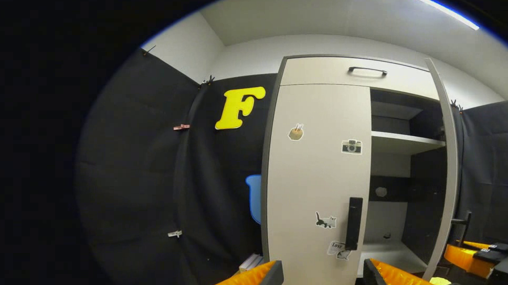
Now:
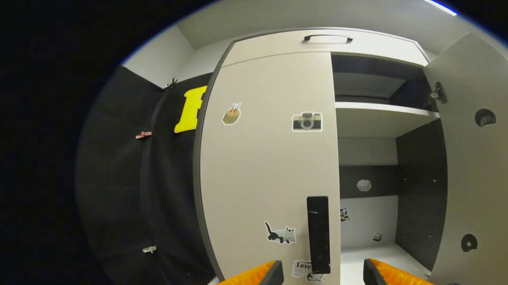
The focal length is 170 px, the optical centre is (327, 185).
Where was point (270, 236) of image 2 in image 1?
[318, 222]
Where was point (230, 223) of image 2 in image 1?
[287, 212]
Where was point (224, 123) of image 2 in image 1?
[290, 139]
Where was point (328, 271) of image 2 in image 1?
[354, 249]
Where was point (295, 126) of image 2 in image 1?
[343, 149]
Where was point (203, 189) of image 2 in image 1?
[268, 186]
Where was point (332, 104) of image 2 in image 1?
[369, 133]
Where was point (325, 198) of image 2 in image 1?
[360, 200]
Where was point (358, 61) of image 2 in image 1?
[389, 95]
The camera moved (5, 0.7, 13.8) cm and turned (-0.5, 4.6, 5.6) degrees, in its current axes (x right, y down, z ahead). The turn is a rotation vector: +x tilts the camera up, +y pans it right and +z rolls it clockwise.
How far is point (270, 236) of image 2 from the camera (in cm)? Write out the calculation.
Match in image 1: (318, 222)
Lens distortion: too large to triangulate
Depth ≈ 26.9 cm
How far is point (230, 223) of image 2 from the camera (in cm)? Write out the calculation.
Match in image 1: (287, 212)
Lens distortion: too large to triangulate
Depth ≈ 26.2 cm
